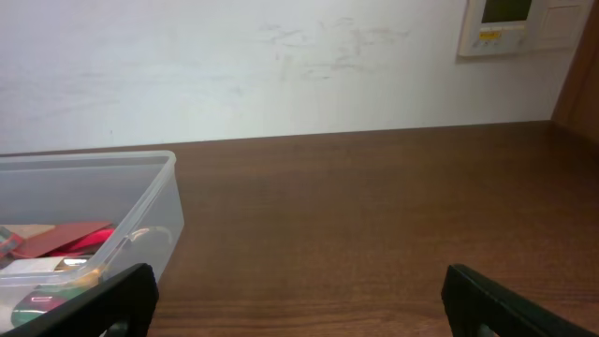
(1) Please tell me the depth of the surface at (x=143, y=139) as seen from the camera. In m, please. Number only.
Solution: 0.619
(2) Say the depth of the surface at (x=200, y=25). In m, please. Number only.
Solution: 0.525
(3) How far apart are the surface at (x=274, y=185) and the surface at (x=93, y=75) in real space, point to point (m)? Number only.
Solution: 0.404
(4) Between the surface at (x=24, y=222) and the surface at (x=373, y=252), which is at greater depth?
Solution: surface at (x=24, y=222)
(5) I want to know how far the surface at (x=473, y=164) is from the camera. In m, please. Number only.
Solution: 0.495
